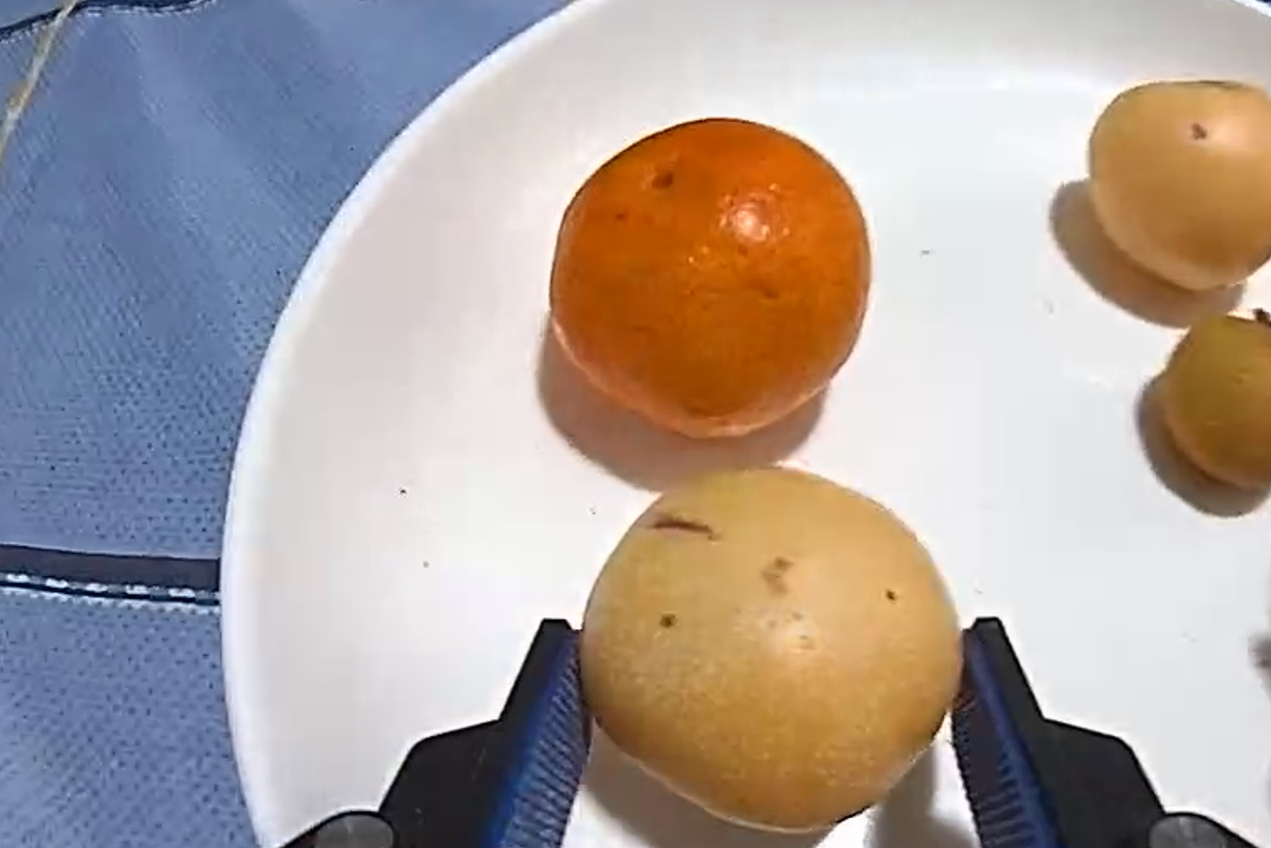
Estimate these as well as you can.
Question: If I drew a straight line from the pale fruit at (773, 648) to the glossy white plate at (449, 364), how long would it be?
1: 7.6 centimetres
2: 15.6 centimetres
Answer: 1

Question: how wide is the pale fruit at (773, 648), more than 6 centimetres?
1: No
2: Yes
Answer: 1

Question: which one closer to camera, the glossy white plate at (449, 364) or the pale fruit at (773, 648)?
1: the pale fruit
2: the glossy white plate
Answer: 1

